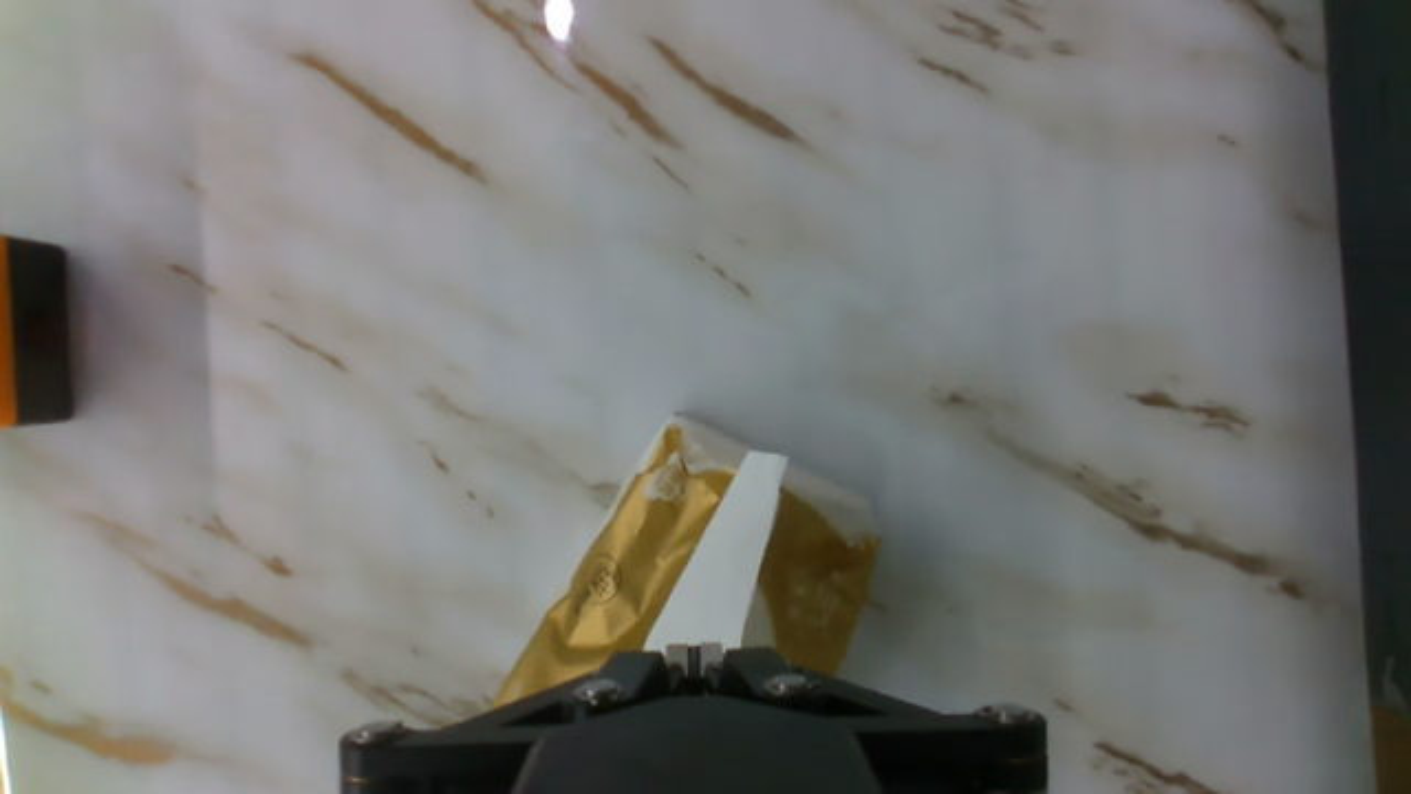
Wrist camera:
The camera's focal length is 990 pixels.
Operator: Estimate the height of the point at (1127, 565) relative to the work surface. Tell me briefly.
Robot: It's 0.0 in up.
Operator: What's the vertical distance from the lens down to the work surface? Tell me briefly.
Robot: The camera is at 15.3 in.
